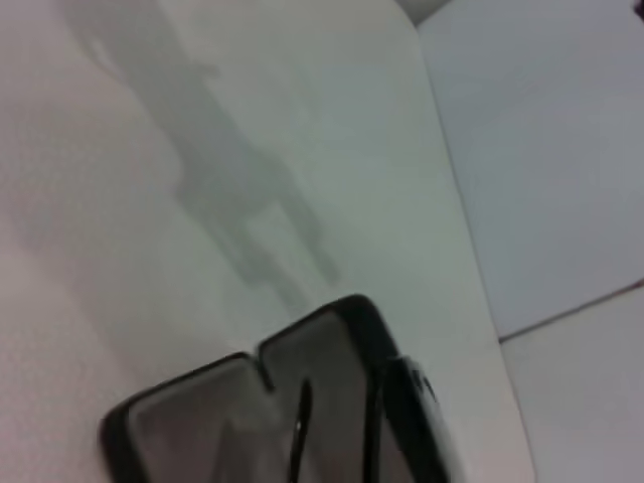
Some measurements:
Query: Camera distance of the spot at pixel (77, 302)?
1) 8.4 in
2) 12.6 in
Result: 1)
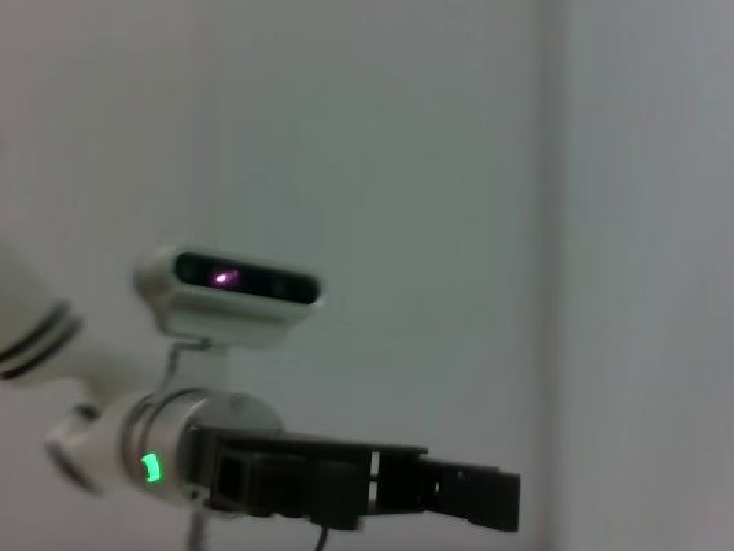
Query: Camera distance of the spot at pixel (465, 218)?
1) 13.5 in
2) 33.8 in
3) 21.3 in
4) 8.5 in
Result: 2)
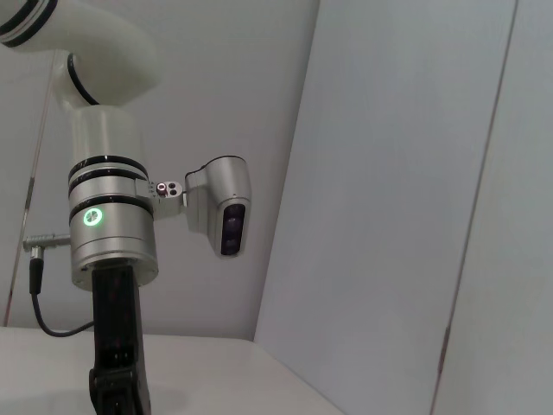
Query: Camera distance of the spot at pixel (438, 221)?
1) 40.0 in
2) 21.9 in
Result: 2)
